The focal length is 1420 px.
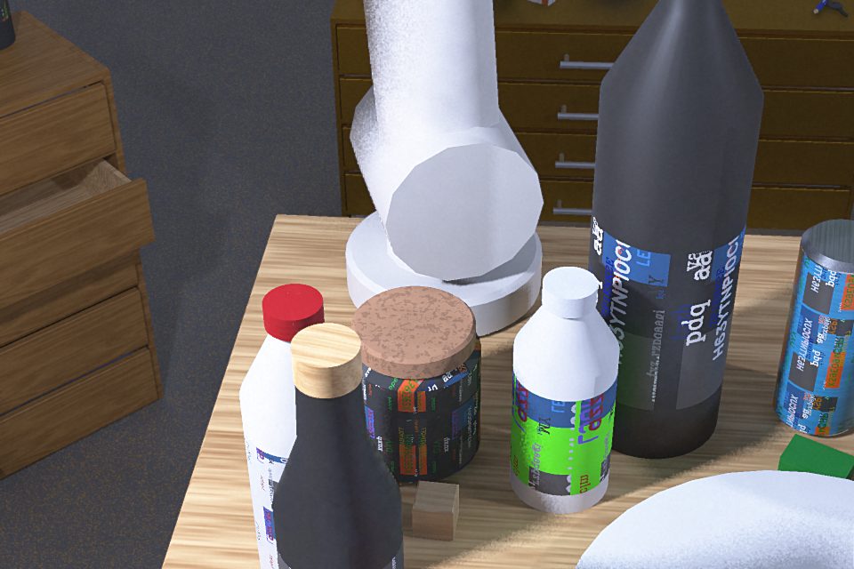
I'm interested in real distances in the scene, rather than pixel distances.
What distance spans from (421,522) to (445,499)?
0.019m

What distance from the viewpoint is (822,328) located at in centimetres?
83.6

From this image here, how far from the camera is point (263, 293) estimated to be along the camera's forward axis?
3.331ft

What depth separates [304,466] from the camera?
627 mm

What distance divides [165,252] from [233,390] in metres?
1.759

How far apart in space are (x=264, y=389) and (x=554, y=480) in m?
0.203

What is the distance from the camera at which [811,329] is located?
2.758 ft

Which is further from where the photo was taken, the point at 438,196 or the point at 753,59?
the point at 753,59

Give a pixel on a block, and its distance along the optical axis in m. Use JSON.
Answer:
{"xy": [816, 459], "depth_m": 0.854}

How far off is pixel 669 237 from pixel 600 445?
130 mm

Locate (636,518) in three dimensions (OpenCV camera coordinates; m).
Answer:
(0.120, 0.134, 0.813)

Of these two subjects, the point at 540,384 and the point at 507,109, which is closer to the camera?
the point at 540,384

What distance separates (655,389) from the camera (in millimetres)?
841

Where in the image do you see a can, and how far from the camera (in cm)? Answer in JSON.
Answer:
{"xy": [819, 335], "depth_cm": 83.9}

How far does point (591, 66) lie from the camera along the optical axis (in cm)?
230.1

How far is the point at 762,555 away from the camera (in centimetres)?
80.4

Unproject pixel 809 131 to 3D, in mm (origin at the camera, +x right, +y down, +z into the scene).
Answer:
(643, -258, 2379)

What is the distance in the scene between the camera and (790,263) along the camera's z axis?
103.6cm

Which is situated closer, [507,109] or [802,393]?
[802,393]
